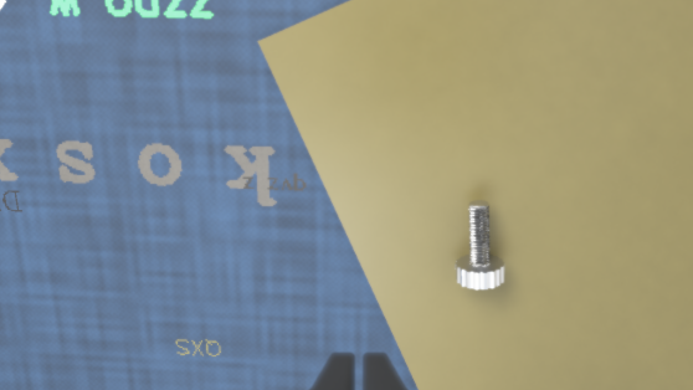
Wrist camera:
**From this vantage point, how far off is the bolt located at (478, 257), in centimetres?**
19.6 cm

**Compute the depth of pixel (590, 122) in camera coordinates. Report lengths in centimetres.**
18.9 cm

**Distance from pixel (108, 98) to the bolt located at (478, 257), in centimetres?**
12.0 cm

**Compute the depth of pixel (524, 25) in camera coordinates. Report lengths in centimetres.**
18.2 cm

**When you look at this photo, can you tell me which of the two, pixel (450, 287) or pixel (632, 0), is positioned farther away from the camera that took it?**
pixel (450, 287)

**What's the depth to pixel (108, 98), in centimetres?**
20.2 cm

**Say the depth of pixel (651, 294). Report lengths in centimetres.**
20.5 cm

